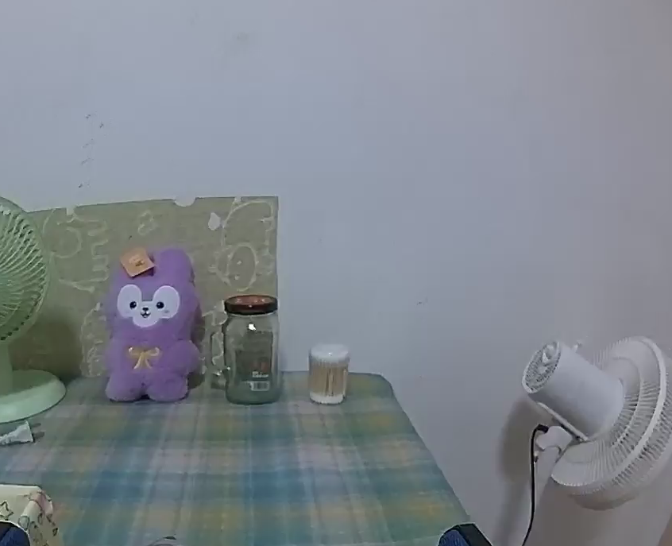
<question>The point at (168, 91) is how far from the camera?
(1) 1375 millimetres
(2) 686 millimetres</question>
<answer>2</answer>
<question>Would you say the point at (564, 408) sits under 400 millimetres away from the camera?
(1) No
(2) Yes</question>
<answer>1</answer>
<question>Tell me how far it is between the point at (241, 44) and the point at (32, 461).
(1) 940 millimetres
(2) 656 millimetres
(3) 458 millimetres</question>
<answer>2</answer>
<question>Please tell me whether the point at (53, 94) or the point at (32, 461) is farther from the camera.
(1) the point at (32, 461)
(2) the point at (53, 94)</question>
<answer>2</answer>
